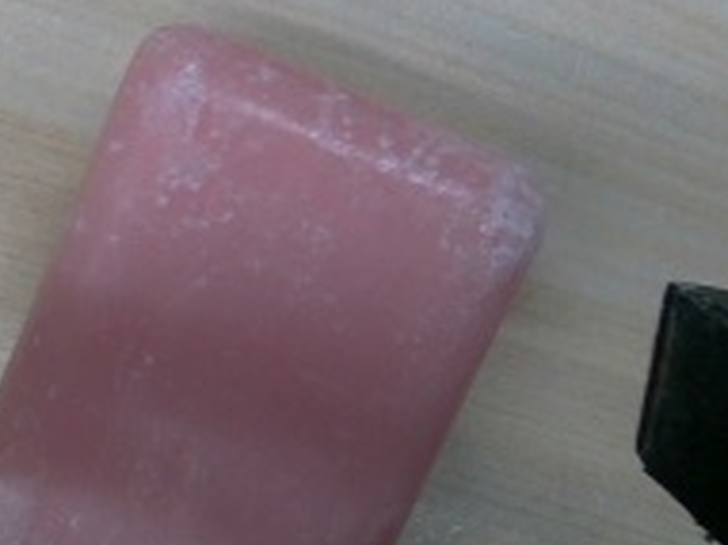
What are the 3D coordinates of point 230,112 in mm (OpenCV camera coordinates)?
(-15, -18, 92)

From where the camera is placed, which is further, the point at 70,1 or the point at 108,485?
the point at 70,1

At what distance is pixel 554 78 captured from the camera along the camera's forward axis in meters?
0.129

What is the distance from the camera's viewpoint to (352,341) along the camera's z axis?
98mm

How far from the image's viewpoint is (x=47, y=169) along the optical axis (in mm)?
117

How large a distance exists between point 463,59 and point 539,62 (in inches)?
0.44

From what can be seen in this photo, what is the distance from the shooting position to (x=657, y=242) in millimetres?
134

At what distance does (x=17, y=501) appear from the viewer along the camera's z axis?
0.093 m

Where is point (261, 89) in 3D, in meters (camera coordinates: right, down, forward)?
(-0.012, -0.021, 0.093)

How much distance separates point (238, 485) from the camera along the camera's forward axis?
9.7cm

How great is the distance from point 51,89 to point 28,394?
4.9 centimetres

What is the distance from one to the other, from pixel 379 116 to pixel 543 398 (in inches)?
2.27

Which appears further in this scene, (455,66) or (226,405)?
(455,66)

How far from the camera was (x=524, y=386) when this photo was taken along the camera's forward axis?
13.3cm

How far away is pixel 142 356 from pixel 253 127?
2.9 cm

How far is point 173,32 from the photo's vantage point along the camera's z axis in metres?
0.093

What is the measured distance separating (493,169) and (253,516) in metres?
0.049

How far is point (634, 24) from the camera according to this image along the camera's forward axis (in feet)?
0.426

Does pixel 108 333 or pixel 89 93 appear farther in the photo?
pixel 89 93

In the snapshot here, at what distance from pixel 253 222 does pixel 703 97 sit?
0.245 ft

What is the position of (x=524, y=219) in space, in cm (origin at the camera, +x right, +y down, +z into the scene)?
(1.7, -0.6, 10.0)
